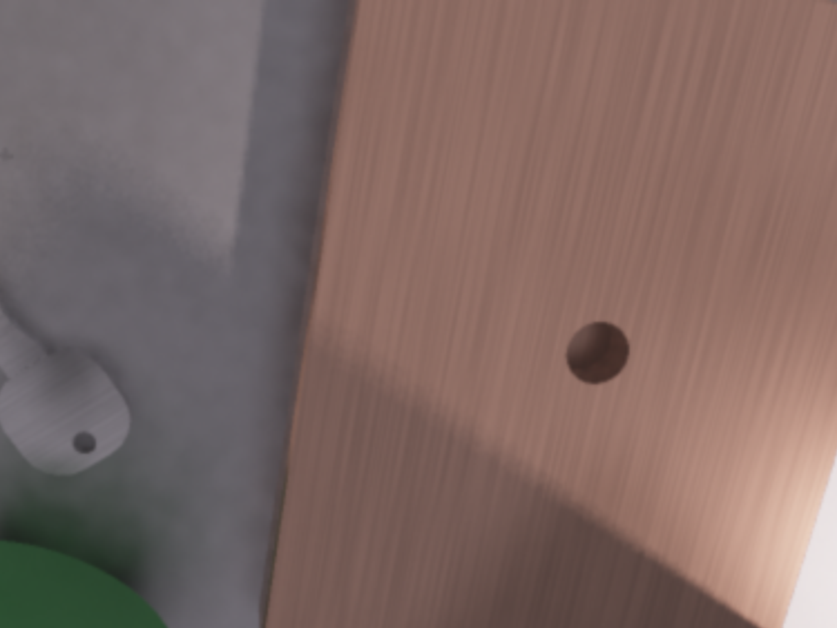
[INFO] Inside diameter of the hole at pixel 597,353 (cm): 1.1
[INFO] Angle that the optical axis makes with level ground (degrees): 74
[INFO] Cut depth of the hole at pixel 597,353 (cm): 0.9
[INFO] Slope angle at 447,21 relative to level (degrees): 0
